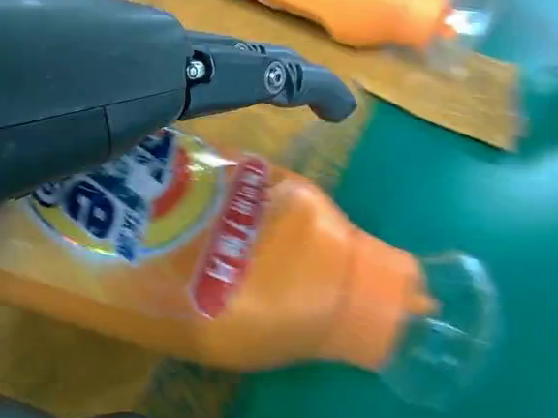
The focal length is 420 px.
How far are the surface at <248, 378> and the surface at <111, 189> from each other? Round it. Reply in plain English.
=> In the real scene, the surface at <248, 378> and the surface at <111, 189> are separated by 0.10m, point to point.
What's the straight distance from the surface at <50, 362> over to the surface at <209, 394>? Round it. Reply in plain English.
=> As the crow flies, the surface at <50, 362> to the surface at <209, 394> is 0.07m.
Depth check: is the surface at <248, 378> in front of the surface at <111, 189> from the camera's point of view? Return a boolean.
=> false
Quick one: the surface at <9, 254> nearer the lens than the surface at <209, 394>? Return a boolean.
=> true
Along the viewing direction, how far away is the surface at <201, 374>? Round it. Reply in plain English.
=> From the viewpoint of this photo, the surface at <201, 374> is 0.17m away.
